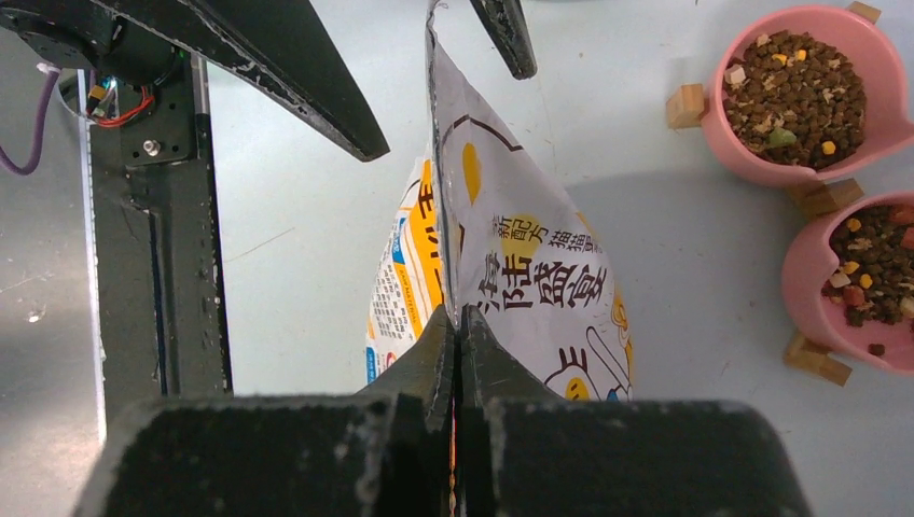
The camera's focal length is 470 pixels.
If we only count the gripper's forward direction, how far is the kibble located at (794, 105) from the fingertips (inches)?

8.8 in

Could you tell me how far to the left or right the kibble located at (794, 105) is from the fingers (inches)?

Right by 9.8 in

